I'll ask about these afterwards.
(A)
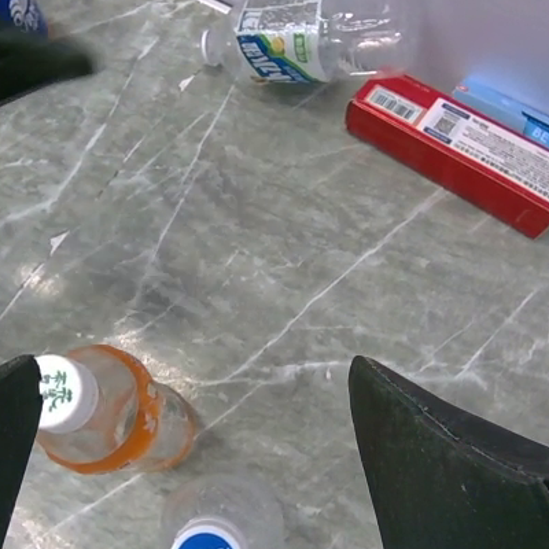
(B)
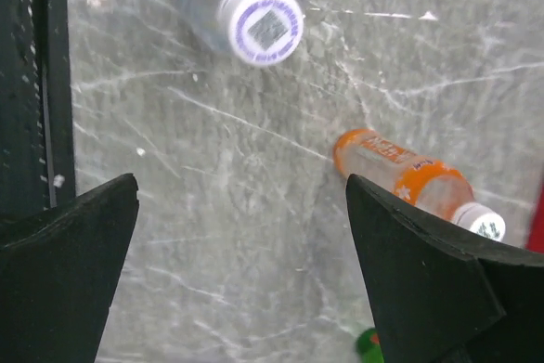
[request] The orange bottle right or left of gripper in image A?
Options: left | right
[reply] left
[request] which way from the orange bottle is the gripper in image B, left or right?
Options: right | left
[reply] left
